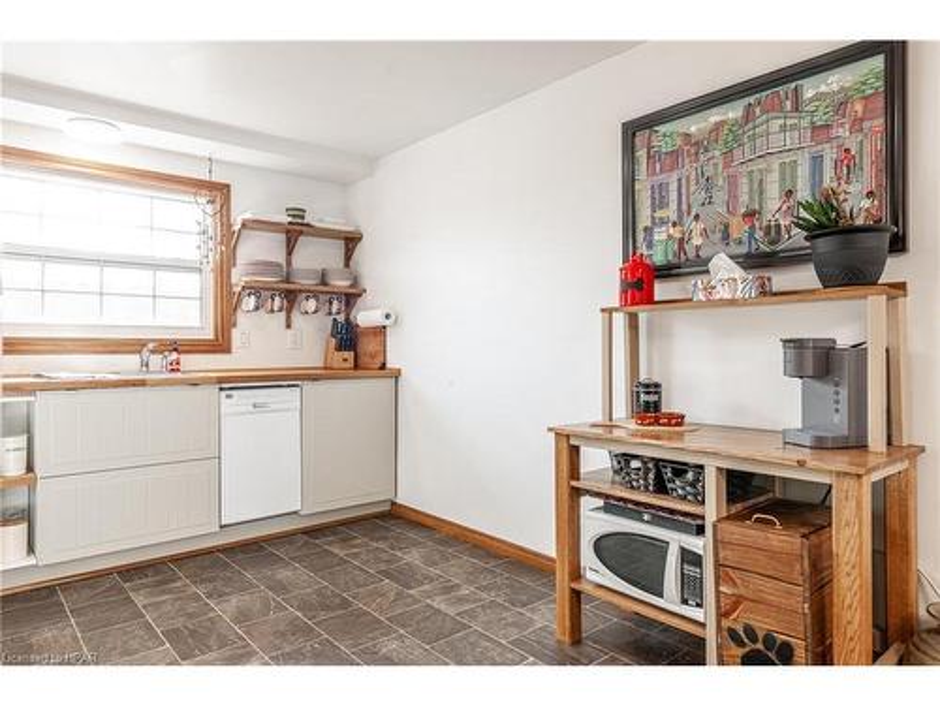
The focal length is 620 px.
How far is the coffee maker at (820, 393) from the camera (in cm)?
184.0
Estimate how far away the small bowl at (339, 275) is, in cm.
430.9
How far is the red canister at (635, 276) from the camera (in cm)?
240.4
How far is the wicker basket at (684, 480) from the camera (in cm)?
198.3
